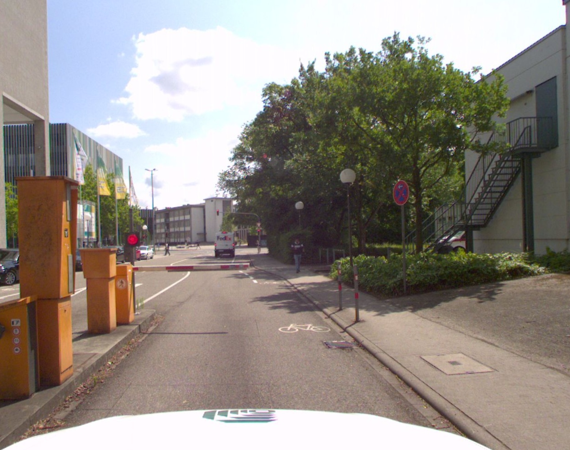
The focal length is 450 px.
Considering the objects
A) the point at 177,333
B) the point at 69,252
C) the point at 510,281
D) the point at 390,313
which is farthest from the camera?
the point at 510,281

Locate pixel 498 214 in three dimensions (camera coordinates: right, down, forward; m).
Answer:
(8.41, -0.40, 19.18)

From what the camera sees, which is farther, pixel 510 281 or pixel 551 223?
pixel 551 223

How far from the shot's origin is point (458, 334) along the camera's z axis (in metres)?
6.87

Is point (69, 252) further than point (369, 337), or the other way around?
point (369, 337)

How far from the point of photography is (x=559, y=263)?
39.2ft

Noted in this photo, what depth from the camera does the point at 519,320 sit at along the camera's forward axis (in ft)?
24.4

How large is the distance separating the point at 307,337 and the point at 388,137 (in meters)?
11.7

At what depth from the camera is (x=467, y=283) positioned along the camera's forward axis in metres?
11.4

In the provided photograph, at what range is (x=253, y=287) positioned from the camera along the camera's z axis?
595 inches

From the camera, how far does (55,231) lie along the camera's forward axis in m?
4.26

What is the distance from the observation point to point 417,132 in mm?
13340

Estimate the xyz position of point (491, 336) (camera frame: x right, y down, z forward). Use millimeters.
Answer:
(2855, 1567, 6672)

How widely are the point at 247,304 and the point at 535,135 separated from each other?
12307 mm

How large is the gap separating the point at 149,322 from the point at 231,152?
4691 cm

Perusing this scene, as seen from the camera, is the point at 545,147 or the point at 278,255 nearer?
the point at 545,147

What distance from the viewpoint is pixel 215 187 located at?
5025cm

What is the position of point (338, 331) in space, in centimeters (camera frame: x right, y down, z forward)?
(85, 180, 771)

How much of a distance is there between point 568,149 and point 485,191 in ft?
10.3

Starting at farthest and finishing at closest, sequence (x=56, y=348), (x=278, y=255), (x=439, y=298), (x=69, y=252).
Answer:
(x=278, y=255)
(x=439, y=298)
(x=69, y=252)
(x=56, y=348)

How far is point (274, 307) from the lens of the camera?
1050 cm

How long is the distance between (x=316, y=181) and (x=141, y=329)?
19.3m

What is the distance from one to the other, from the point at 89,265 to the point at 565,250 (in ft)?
43.7
